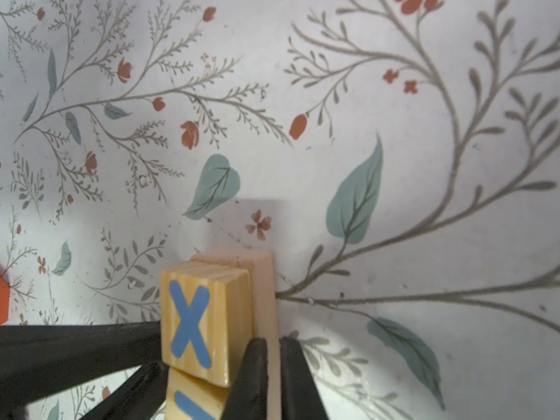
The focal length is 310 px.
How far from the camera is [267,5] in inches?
4.27

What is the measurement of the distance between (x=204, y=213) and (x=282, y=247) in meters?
0.04

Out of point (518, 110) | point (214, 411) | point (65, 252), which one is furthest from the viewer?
point (65, 252)

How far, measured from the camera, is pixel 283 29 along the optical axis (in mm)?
106

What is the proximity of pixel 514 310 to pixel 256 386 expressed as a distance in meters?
0.07

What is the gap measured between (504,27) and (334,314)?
92mm

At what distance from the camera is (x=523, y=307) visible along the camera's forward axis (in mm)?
83

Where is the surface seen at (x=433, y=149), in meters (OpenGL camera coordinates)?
(0.044, 0.016, -0.088)

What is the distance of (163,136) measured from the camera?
0.14 meters

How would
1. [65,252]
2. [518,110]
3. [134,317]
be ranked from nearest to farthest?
1. [518,110]
2. [134,317]
3. [65,252]

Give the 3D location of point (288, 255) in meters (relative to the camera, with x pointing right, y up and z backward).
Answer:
(0.003, -0.015, -0.115)

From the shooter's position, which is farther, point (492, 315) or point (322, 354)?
point (322, 354)

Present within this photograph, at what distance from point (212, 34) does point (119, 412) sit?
141 mm

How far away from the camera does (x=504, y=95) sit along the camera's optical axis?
0.258ft

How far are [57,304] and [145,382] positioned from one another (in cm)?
12.0

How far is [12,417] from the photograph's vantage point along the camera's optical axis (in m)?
0.10

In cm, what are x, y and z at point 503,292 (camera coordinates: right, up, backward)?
(5.8, -2.0, -8.4)

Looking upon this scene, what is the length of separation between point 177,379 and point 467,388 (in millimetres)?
88

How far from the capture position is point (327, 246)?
10.7cm

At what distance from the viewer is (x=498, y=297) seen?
0.279ft

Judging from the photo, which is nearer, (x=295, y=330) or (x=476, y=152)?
(x=476, y=152)

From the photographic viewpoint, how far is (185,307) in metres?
0.10
